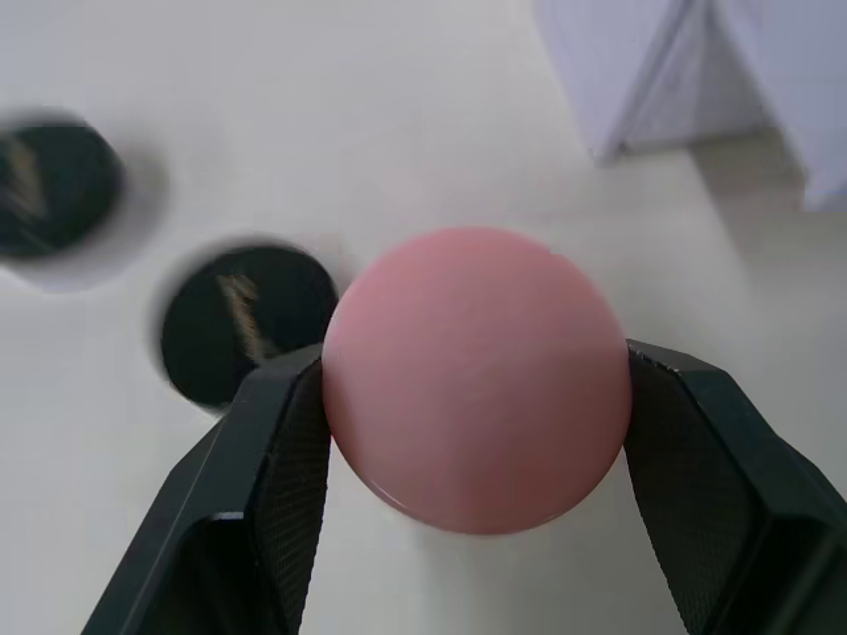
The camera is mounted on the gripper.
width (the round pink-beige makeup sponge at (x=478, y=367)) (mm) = 49
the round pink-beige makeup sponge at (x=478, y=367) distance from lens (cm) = 8
